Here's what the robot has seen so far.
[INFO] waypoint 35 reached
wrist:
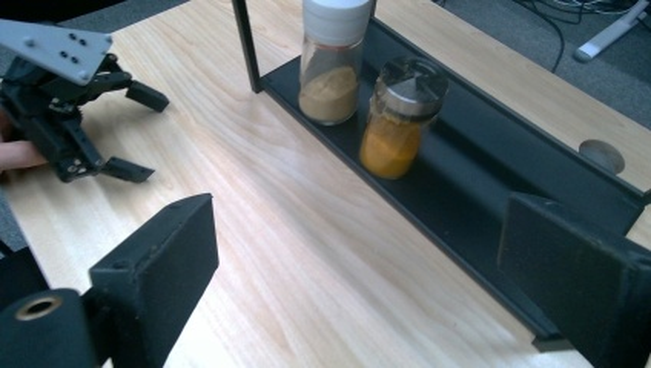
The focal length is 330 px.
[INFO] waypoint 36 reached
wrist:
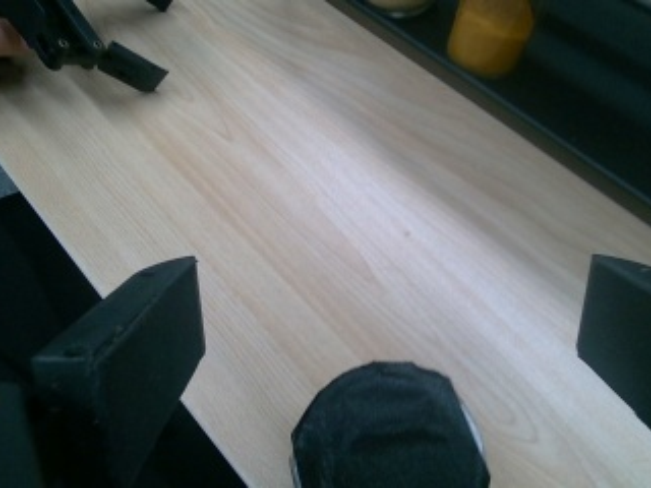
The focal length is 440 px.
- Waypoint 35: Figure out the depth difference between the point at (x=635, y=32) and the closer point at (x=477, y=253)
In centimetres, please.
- approximately 135.6 cm
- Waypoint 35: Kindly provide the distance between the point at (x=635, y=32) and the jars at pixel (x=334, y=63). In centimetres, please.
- approximately 214.7 cm
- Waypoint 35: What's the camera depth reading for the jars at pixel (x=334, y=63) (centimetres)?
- approximately 31.9 cm
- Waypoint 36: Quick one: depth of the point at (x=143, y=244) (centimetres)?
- approximately 27.7 cm
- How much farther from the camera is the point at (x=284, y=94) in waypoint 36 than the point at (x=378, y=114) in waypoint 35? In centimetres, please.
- 4.6 cm
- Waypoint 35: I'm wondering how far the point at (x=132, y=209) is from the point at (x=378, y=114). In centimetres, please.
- approximately 25.8 cm
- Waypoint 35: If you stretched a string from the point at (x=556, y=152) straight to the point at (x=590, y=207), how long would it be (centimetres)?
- approximately 7.2 cm
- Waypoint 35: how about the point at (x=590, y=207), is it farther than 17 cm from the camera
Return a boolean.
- true
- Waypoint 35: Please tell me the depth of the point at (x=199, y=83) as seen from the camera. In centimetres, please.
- approximately 42.6 cm
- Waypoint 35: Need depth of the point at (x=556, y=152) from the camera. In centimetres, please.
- approximately 38.0 cm
